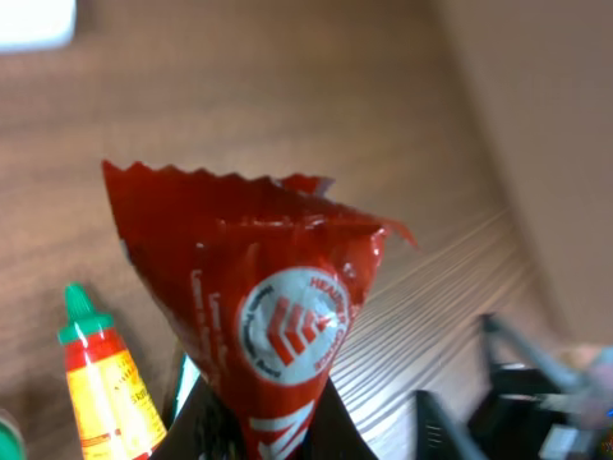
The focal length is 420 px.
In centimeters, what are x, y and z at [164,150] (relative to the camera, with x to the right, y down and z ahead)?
(-14.1, -7.9, 40.0)

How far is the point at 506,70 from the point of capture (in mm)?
739

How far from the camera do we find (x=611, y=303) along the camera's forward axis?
2.469 ft

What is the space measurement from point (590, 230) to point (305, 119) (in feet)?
1.794

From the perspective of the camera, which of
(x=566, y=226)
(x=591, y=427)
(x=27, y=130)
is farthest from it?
(x=566, y=226)

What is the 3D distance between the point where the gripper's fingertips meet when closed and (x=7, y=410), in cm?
30.0

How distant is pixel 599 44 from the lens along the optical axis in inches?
25.38

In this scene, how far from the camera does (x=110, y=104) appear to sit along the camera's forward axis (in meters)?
0.376

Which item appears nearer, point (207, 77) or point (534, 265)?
point (207, 77)

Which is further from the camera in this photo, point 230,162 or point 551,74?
point 551,74

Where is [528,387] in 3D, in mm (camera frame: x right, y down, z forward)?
(173, 124, 336)

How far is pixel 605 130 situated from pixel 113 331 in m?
0.755

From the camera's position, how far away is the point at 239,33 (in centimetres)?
48.6

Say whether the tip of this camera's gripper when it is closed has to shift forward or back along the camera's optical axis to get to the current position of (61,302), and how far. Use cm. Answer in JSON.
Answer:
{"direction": "forward", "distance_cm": 22.5}

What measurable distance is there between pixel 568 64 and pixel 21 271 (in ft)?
2.595

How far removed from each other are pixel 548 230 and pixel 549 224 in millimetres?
12

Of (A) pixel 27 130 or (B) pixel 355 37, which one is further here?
(B) pixel 355 37

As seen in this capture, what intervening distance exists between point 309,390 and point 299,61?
1.747 ft

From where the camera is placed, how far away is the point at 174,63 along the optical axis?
1.399 feet

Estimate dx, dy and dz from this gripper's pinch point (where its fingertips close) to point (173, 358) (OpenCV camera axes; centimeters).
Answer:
(-11.2, 8.2, 26.9)

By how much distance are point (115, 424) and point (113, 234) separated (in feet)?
0.515

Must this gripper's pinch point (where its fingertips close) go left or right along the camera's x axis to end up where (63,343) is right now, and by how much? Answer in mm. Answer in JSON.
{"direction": "left", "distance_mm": 172}

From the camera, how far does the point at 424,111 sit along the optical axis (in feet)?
2.244

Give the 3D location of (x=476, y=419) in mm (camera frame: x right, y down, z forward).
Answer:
(136, 152, 341)

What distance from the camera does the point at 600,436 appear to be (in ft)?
0.944

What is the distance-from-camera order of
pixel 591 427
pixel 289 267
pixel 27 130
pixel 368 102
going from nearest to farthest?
pixel 289 267 < pixel 591 427 < pixel 27 130 < pixel 368 102

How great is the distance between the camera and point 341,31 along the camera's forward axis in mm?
599
